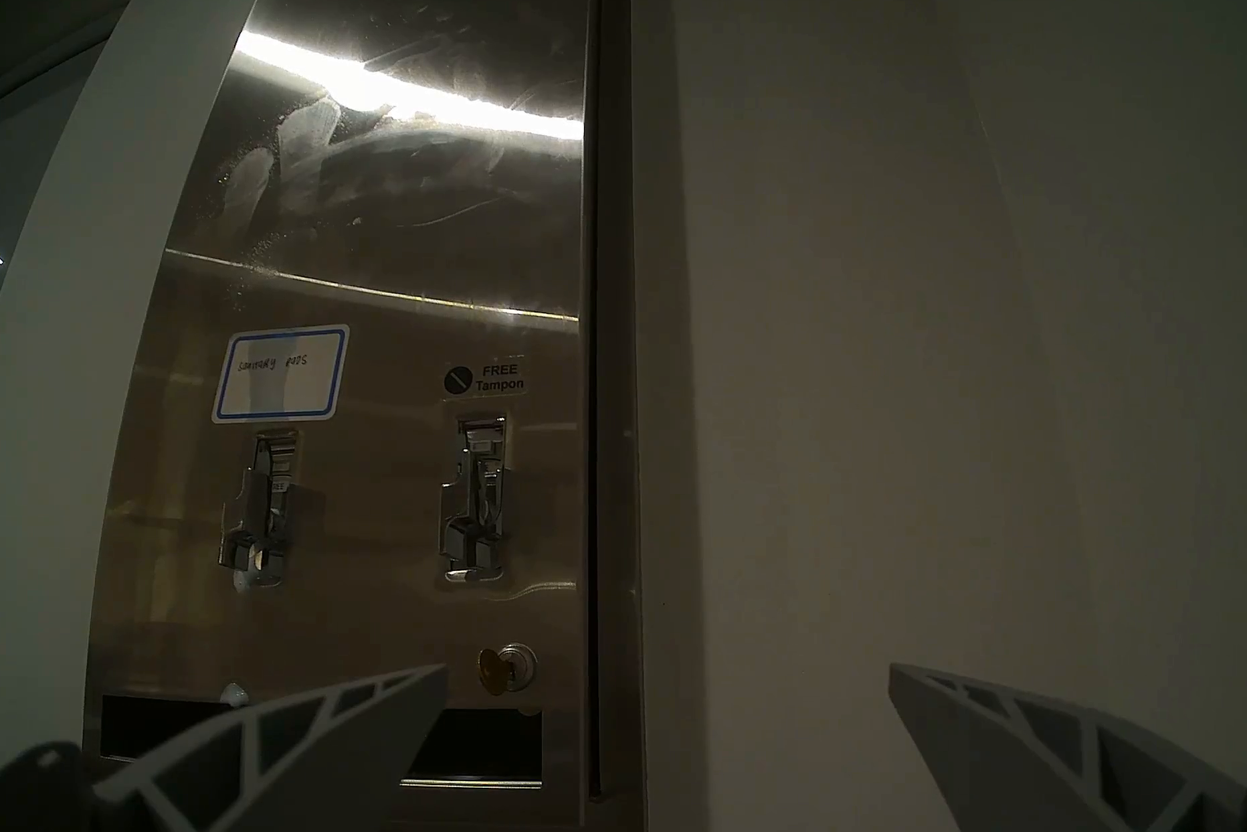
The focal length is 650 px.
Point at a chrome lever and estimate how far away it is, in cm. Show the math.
Location: (469, 539)
Edges: (472, 581), (473, 420)
Apparent size = sqrt((473 - 472)^2 + (581 - 420)^2) = 161 px
Actual size ≈ 8.5 cm
Depth = focal length * actual size / apparent size = 650 * 8.5 / 161 = 34.3 cm
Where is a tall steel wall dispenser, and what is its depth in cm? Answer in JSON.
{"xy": [380, 446], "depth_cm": 34.1}
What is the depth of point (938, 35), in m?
0.45
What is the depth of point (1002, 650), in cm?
33.7
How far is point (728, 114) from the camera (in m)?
0.45
